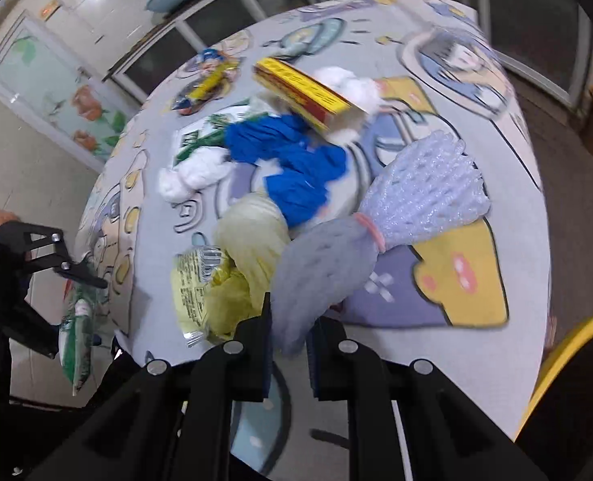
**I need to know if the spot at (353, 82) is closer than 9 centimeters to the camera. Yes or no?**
no

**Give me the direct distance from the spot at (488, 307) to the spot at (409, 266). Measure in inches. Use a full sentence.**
Taking depth into account, the spot at (488, 307) and the spot at (409, 266) are 2.6 inches apart.

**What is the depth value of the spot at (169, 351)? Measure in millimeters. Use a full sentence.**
The camera sees the spot at (169, 351) at a depth of 201 millimeters.

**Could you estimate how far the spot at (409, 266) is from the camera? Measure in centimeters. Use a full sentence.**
Seen from the camera, the spot at (409, 266) lies at a depth of 15.6 centimeters.

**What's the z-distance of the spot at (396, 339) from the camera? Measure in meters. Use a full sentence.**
From the viewpoint of this photo, the spot at (396, 339) is 0.140 meters away.

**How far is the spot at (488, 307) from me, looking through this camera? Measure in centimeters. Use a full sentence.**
The spot at (488, 307) is at a depth of 12.2 centimeters.

